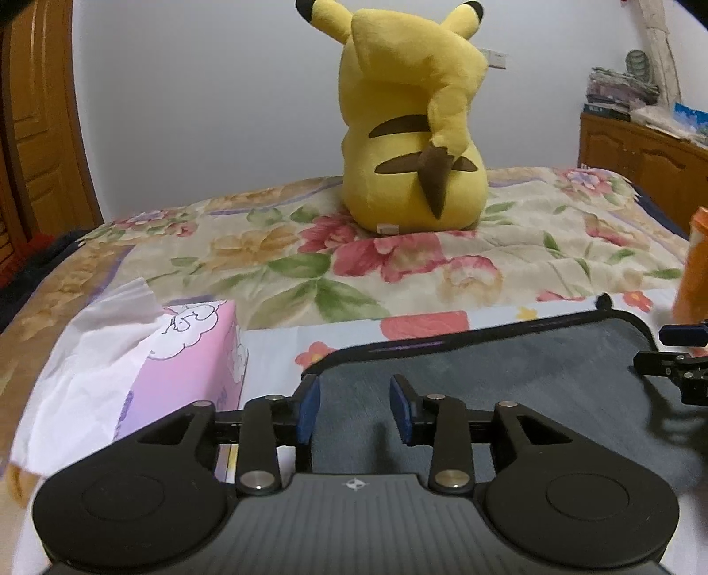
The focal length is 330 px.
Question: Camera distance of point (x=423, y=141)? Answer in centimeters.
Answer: Point (x=423, y=141) sits about 41.1 cm away.

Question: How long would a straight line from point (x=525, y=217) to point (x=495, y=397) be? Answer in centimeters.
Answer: Around 44.6 cm, point to point.

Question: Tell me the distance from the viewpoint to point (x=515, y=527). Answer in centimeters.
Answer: 4.2 cm.

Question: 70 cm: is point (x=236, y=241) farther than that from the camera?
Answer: No.

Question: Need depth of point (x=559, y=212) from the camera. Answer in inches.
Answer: I'd estimate 21.8 in.

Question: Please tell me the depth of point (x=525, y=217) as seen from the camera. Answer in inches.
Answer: Close to 20.6 in.

